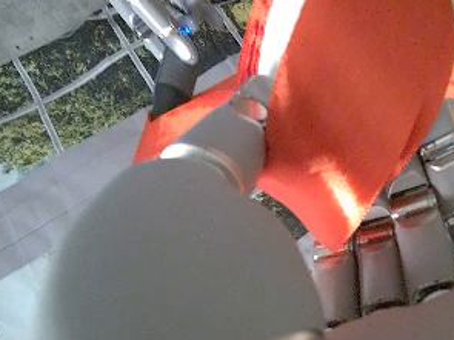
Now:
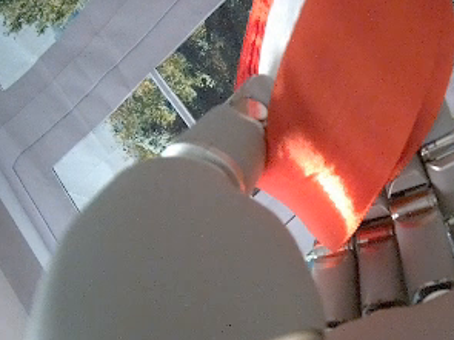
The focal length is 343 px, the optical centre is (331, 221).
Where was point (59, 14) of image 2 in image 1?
[27, 161]
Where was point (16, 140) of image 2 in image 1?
out of view
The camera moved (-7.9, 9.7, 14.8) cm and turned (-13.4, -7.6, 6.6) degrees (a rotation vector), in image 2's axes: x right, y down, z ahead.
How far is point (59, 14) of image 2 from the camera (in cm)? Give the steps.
In image 1: (27, 161)
Lens distortion: small, but non-square pixels can throw off triangulation
Depth by eye ≈ 52.7 cm
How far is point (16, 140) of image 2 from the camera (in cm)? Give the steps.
In image 1: out of view, so can't triangulate
Depth by eye ≈ 52.0 cm
